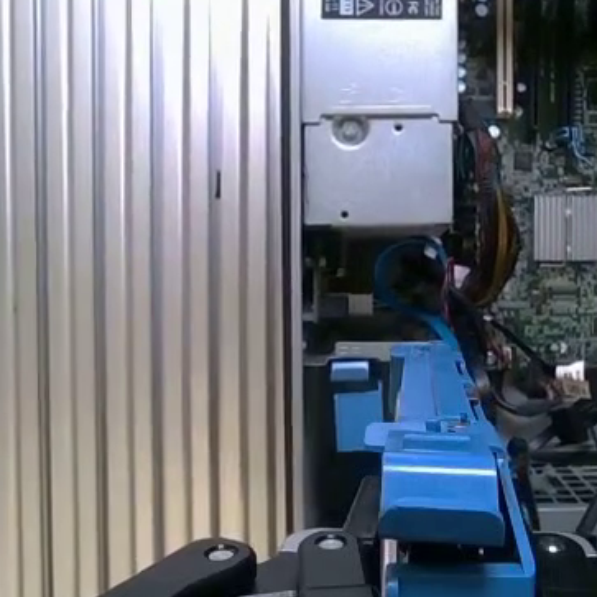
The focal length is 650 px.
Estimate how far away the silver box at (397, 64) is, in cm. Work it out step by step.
Real span ~ 6.3 cm
Opposite edges: (303, 64), (456, 64)
Span in pixels = 456 - 303 = 153 px
Distance from the camera = focal length * real span / span in pixels = 650 * 6.3 / 153 = 26.8 cm
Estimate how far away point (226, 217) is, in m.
0.44
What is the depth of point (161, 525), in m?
0.45
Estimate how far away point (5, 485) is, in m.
0.45
